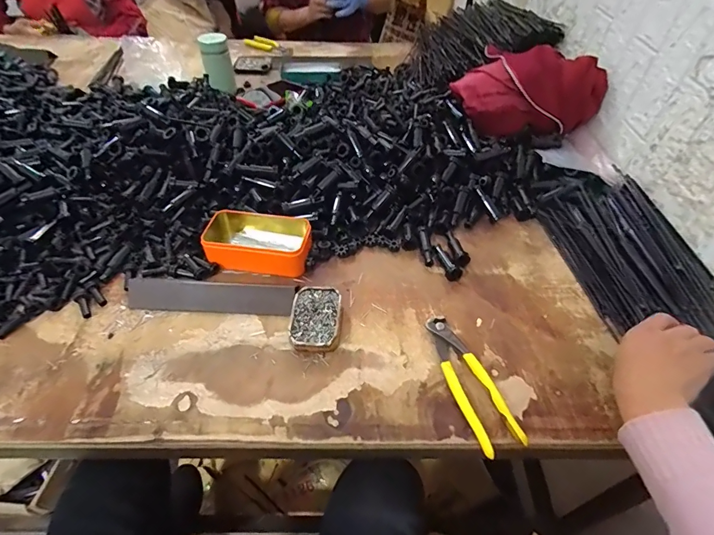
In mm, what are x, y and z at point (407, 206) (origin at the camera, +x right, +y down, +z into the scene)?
(81, -98, 630)

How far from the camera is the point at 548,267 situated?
566mm

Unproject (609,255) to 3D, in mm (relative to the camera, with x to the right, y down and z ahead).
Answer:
(354, -17, 552)

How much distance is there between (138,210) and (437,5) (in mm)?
1595

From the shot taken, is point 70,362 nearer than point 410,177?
Yes

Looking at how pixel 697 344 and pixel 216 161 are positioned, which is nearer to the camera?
pixel 697 344

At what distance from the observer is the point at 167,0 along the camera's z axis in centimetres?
192.4

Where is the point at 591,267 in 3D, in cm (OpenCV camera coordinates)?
(33.0, 0.0, 55.4)

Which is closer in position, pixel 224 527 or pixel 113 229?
pixel 113 229

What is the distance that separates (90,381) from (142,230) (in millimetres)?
230

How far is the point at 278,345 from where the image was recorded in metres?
0.487

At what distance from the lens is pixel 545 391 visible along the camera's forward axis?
44.3cm

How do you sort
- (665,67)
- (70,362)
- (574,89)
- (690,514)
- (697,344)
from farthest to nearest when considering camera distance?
(574,89), (665,67), (70,362), (697,344), (690,514)

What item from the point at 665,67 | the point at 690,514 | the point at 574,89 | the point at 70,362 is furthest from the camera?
the point at 574,89

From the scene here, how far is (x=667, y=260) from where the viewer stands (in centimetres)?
51.3

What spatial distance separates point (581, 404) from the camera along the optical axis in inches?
17.01

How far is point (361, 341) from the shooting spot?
48.9 centimetres

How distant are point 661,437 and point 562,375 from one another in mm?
126

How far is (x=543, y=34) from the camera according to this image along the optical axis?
822 mm

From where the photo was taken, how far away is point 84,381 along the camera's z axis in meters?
0.444

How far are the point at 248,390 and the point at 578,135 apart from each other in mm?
707

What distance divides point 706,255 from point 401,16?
1767 millimetres

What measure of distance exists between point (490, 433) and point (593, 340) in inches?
7.47
